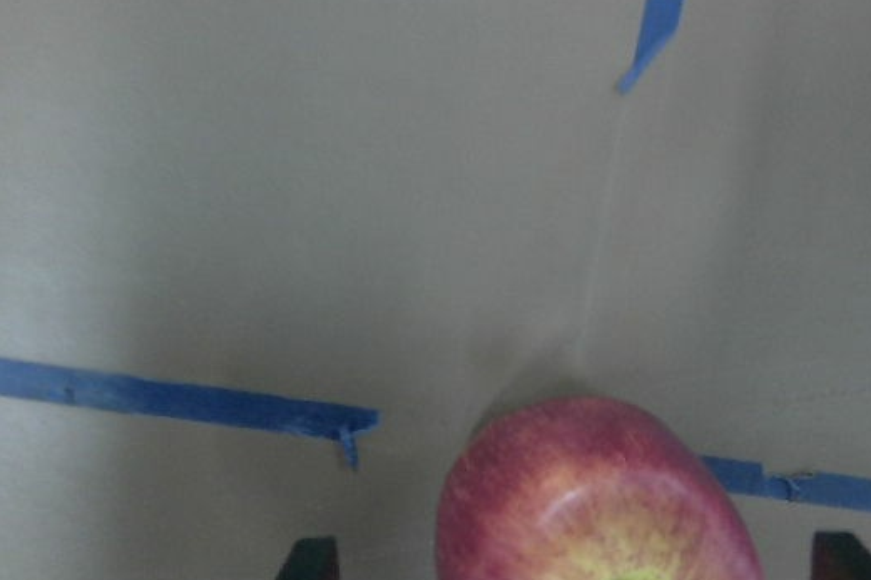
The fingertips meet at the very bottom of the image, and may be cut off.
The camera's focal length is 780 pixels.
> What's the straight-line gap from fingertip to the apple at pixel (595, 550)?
0.4 inches
